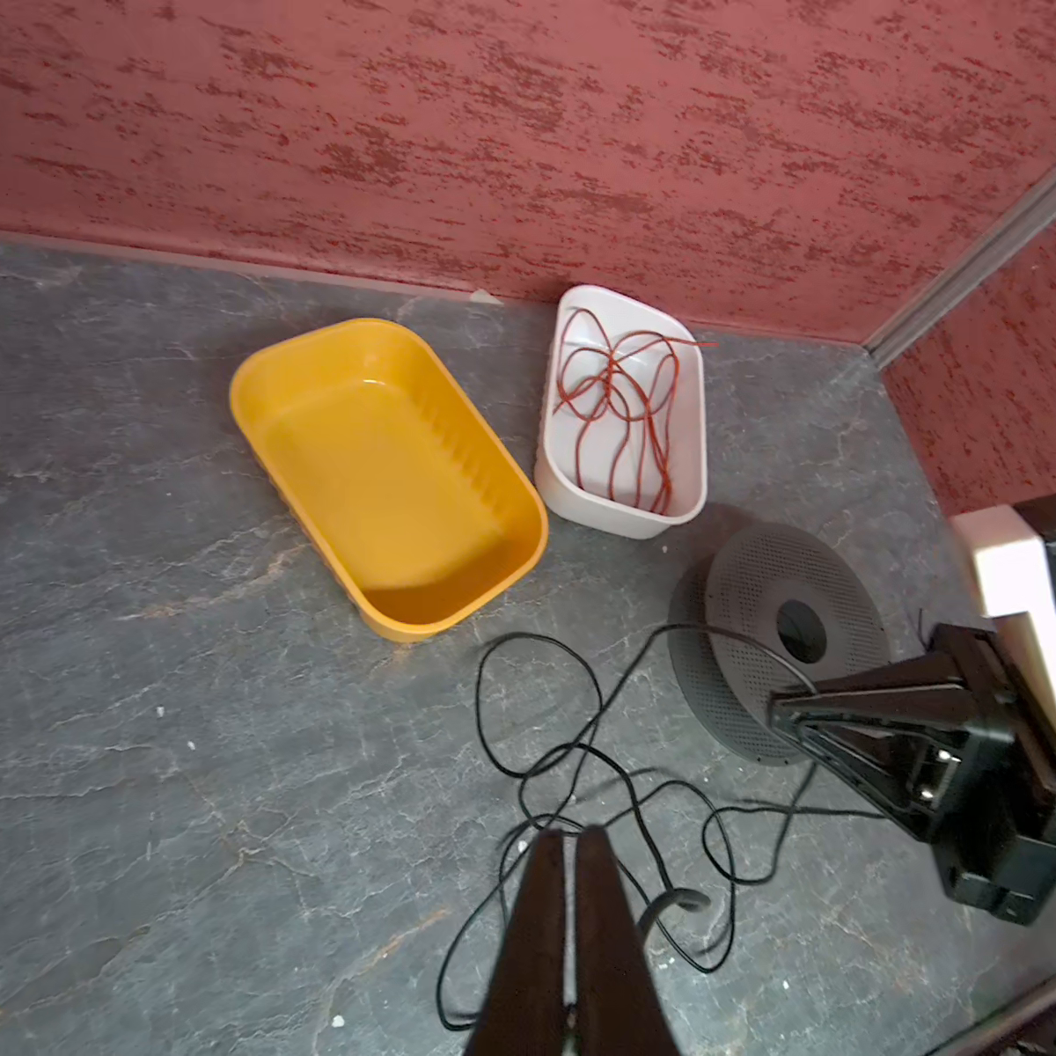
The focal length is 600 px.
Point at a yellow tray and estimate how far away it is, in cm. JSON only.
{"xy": [384, 467], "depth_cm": 51.6}
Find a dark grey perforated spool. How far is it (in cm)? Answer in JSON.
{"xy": [782, 630], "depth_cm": 55.6}
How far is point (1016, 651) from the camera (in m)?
0.23
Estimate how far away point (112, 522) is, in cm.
42.4
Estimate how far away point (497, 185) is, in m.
0.56
